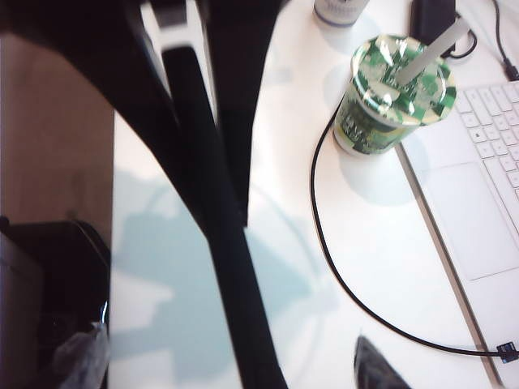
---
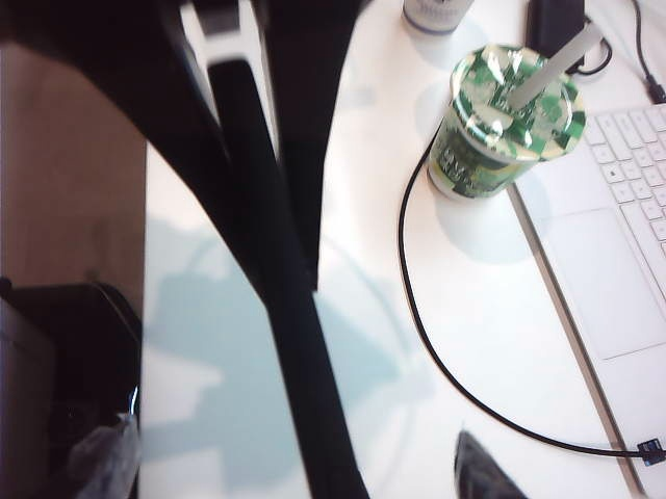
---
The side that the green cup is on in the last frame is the right.
